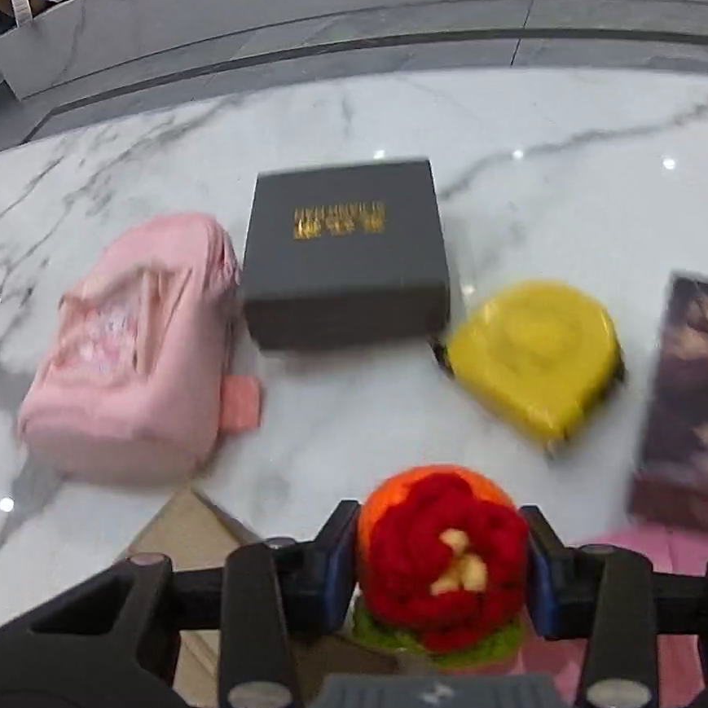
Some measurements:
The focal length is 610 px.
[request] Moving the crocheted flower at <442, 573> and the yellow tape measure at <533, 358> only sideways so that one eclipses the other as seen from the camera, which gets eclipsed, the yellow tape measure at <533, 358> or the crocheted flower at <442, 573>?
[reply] The yellow tape measure.
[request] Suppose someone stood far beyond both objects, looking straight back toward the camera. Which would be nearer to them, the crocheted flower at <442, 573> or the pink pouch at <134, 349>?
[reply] The pink pouch.
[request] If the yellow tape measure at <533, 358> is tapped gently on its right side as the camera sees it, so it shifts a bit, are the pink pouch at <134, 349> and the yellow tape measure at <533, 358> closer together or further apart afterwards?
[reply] Closer together.
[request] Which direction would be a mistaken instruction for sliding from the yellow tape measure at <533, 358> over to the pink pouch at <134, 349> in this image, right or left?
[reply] Right.
